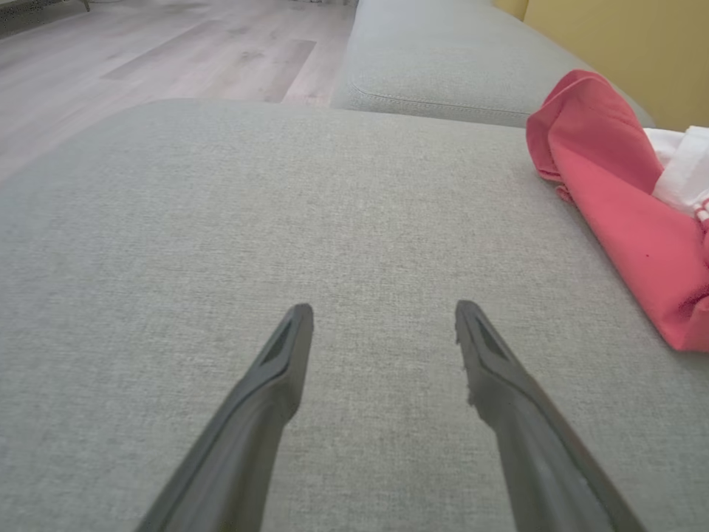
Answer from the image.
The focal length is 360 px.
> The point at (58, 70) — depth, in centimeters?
152.0 centimeters
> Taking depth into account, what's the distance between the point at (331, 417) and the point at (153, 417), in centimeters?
7.0 centimeters
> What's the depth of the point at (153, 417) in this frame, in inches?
5.7 inches
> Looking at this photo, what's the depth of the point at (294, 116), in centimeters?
36.8 centimeters
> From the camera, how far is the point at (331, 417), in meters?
0.144 meters
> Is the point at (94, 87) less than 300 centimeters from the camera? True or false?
True
